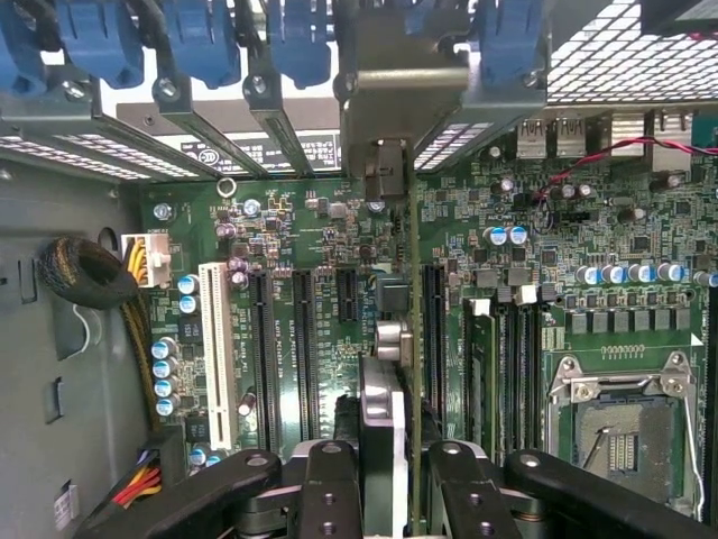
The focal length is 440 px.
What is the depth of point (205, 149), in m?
0.144
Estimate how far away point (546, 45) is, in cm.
9.9
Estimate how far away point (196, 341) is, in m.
0.207
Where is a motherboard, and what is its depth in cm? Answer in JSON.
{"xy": [564, 314], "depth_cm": 21.6}
